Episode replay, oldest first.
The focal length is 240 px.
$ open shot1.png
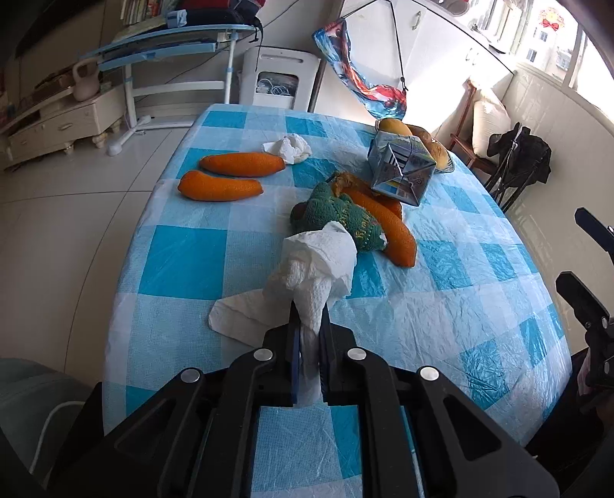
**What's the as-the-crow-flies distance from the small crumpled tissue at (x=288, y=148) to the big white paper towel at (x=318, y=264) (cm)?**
16.0cm

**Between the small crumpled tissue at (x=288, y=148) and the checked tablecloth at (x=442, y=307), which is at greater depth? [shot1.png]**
the small crumpled tissue

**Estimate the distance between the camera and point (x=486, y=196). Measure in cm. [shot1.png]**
32.2cm

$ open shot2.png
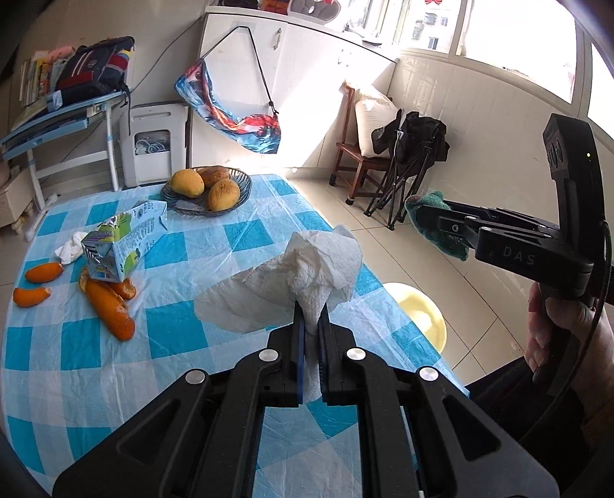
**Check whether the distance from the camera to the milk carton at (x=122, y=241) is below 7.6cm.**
no

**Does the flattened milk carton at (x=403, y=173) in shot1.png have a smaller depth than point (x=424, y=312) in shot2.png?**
yes

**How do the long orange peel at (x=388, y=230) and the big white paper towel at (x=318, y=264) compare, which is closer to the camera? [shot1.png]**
the big white paper towel

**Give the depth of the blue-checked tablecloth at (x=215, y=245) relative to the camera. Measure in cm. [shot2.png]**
27.6cm

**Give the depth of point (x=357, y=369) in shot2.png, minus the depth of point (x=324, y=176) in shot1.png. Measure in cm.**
-16.3cm

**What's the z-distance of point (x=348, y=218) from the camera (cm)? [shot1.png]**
16.2cm

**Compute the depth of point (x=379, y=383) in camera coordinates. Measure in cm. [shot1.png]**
5.8cm

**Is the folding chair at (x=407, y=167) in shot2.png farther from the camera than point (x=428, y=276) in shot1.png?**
yes

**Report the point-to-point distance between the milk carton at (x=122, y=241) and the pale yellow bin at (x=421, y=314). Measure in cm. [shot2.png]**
61.7cm

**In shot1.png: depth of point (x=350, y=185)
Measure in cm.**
19.9cm

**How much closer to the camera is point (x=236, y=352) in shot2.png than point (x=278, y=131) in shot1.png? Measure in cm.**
8.9cm

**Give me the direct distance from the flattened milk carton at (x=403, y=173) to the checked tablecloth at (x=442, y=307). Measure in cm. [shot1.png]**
11.1cm

